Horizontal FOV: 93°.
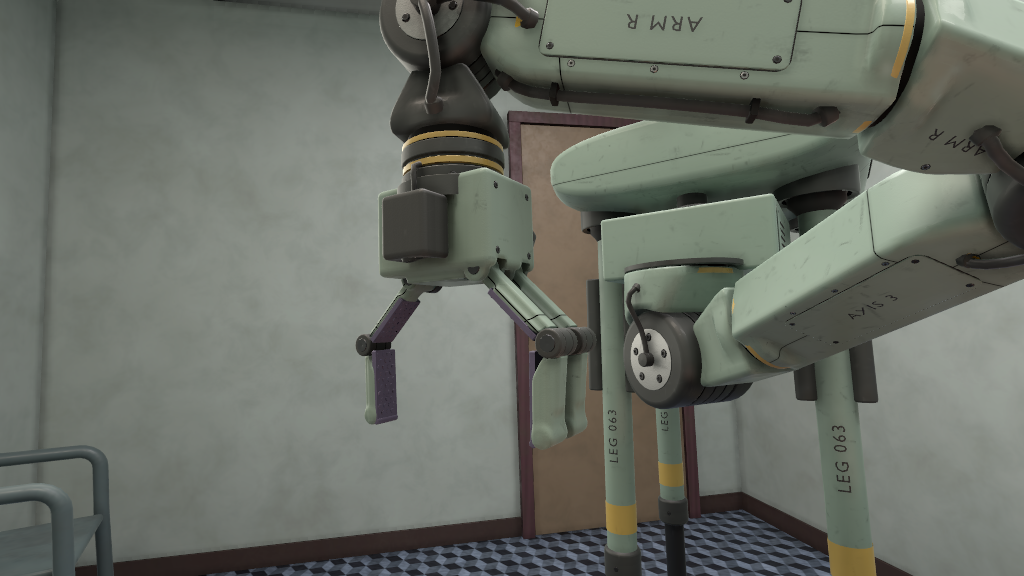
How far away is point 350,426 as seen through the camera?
2.280 m

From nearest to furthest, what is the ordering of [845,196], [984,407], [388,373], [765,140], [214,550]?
[388,373]
[765,140]
[845,196]
[984,407]
[214,550]

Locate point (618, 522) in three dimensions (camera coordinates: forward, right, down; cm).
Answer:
(70.4, 15.3, 33.7)

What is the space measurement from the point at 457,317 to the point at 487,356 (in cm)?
24.4

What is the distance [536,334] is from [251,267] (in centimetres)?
234.6

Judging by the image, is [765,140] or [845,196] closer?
[765,140]

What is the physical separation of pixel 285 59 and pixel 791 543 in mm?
3256

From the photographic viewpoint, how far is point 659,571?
2.001 m

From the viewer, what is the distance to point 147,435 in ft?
6.938

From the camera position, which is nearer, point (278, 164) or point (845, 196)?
point (845, 196)

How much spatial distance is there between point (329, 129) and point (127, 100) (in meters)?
0.868

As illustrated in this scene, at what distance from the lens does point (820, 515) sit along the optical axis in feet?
6.989

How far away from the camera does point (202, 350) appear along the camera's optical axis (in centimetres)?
218.5

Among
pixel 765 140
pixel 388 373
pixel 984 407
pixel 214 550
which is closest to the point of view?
pixel 388 373

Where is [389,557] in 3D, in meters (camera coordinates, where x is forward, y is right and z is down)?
(2.206, -0.551, 1.212)

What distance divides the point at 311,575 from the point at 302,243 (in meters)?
1.447

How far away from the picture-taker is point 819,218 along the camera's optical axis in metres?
0.590

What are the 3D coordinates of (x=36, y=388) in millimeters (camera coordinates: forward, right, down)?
(2030, -1967, 416)

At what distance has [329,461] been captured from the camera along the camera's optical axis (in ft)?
7.379

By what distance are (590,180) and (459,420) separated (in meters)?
1.928

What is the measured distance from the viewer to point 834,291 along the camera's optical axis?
0.358 metres

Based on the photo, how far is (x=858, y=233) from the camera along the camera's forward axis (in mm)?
343
